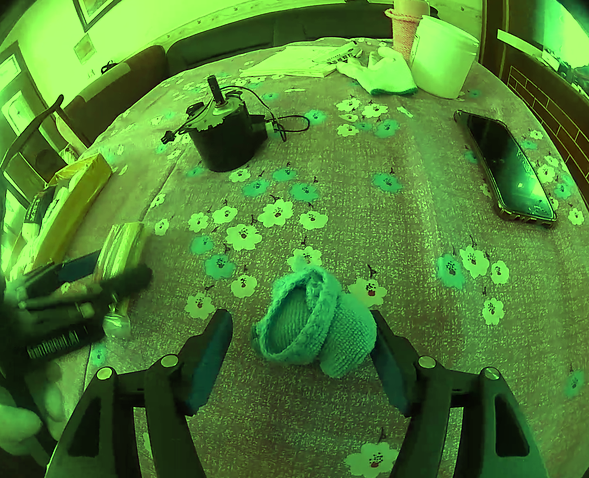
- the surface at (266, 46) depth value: 1.078 m
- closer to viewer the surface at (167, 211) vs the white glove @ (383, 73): the surface at (167, 211)
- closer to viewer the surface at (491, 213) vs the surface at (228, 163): the surface at (491, 213)
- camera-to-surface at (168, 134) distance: 0.167 m
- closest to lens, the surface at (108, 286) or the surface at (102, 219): the surface at (108, 286)
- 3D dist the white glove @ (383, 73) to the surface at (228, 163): 0.226 m
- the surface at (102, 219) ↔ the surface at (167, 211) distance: 0.120 m
